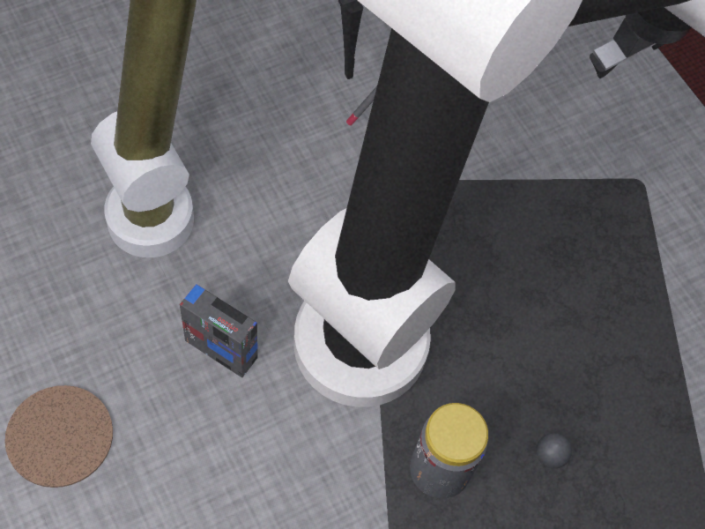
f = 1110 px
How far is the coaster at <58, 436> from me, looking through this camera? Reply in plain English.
The camera is 107.5 cm from the coaster at <58, 436>.
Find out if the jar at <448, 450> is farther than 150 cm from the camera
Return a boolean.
false
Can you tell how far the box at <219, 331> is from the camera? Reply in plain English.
About 105.0 cm from the camera.
